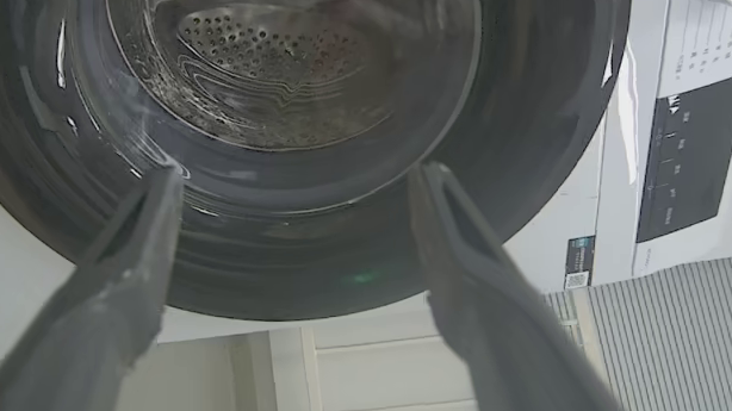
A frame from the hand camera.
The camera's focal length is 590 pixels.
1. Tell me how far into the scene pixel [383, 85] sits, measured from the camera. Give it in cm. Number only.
49.1
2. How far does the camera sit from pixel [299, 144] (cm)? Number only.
53.3
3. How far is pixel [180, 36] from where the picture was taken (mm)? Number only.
468
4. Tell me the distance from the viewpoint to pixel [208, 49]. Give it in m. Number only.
0.478
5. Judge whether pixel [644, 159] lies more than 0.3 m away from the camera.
Yep
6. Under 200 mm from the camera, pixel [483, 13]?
Nope
